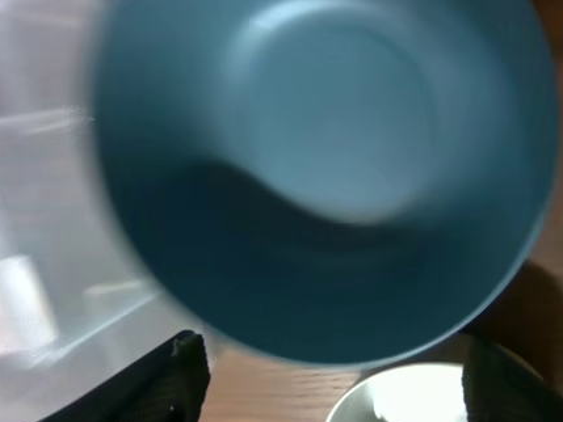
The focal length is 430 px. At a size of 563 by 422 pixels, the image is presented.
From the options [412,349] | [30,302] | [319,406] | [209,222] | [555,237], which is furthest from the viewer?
[30,302]

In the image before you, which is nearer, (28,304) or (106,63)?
(106,63)

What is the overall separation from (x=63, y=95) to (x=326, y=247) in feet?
0.564

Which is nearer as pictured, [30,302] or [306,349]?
[306,349]

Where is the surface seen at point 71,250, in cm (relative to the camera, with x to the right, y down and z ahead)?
(-13.3, 2.6, 28.8)

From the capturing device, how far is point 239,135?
21.8 centimetres

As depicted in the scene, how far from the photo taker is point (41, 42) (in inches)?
9.84

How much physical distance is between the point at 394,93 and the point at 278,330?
0.115 m

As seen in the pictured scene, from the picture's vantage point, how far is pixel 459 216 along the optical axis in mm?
176

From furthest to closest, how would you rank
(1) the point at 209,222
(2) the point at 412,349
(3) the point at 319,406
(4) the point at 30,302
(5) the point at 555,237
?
(4) the point at 30,302, (3) the point at 319,406, (1) the point at 209,222, (5) the point at 555,237, (2) the point at 412,349

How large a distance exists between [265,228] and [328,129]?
6.0 centimetres

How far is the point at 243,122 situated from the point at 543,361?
188mm

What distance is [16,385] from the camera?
0.352 meters

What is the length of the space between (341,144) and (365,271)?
62mm

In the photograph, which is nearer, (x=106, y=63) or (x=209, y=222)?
(x=106, y=63)

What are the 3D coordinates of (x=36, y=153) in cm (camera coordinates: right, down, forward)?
(-14.8, -3.5, 27.6)

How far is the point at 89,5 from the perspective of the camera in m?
0.232

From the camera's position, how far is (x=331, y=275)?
20.5cm

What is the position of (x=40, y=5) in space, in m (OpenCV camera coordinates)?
(-0.128, -0.110, 0.244)

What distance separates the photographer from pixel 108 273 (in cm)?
28.1

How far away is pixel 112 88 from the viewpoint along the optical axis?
18.1 cm

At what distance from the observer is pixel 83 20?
0.236m

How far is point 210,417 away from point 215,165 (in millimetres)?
172
